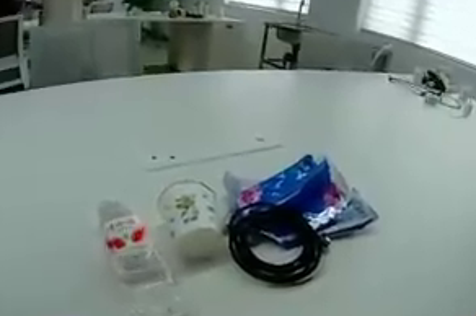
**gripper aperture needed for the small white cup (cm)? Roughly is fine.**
Maybe 6 cm.

